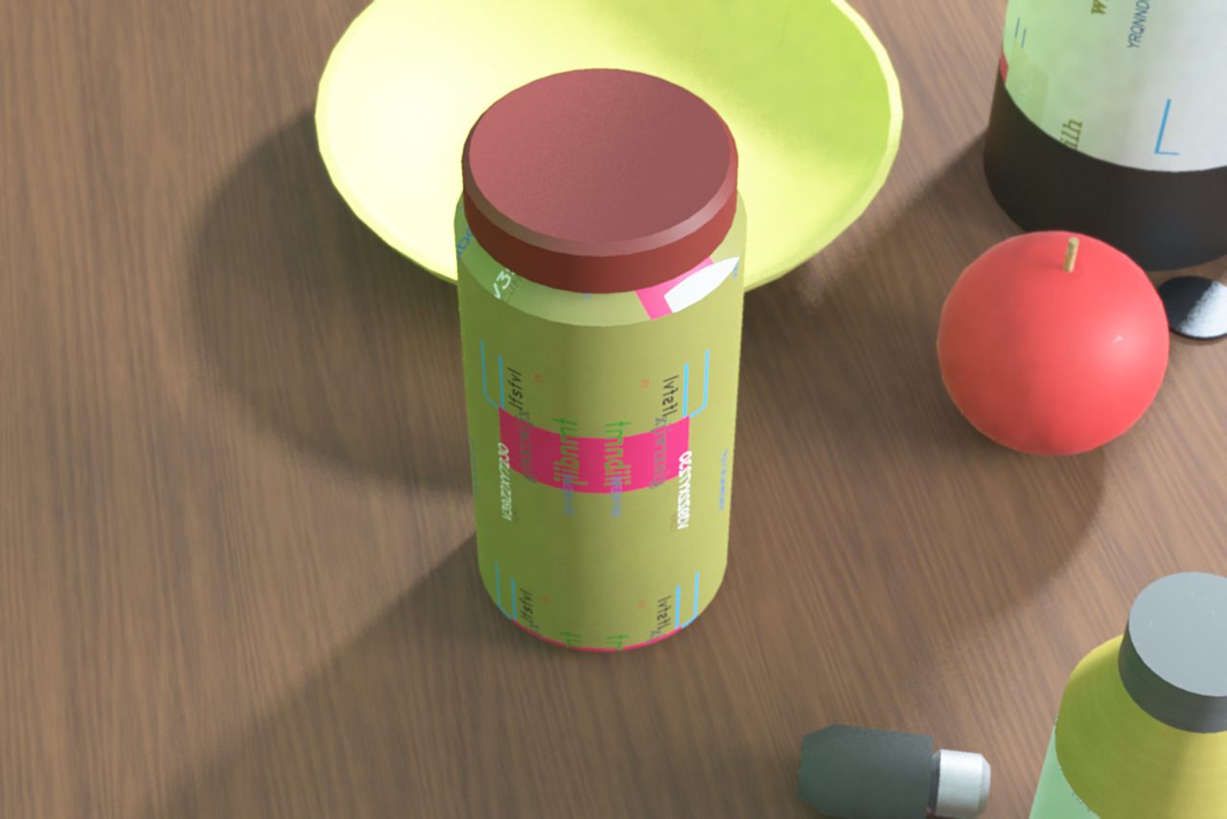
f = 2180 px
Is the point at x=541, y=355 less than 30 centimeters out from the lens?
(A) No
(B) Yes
(A) No
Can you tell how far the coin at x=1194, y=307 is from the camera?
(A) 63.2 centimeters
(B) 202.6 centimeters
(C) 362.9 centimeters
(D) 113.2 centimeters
(A) 63.2 centimeters
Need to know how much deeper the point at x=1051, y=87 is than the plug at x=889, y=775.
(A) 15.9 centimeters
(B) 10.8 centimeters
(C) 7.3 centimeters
(B) 10.8 centimeters
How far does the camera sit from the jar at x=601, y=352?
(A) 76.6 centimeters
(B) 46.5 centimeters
(B) 46.5 centimeters
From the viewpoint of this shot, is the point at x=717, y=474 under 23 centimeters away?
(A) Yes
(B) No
(B) No
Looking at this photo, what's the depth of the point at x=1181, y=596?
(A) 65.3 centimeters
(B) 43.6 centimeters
(B) 43.6 centimeters
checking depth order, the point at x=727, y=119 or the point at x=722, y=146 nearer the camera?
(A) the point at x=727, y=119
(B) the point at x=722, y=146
(B) the point at x=722, y=146
